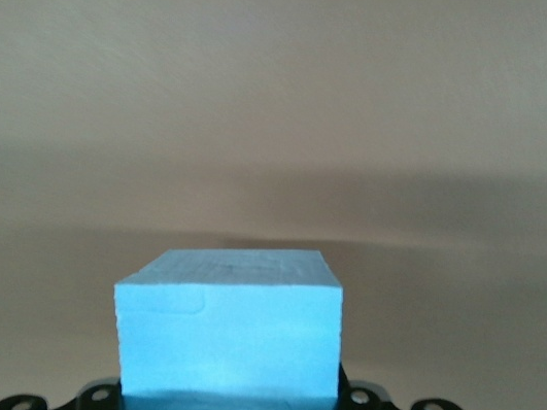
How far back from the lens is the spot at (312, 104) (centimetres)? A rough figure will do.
20

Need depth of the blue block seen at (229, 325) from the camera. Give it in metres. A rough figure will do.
0.11

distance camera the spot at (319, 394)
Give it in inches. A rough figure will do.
4

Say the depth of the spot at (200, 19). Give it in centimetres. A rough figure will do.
19

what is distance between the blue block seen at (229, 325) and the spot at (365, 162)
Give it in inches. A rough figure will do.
5

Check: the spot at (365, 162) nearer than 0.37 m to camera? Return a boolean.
true

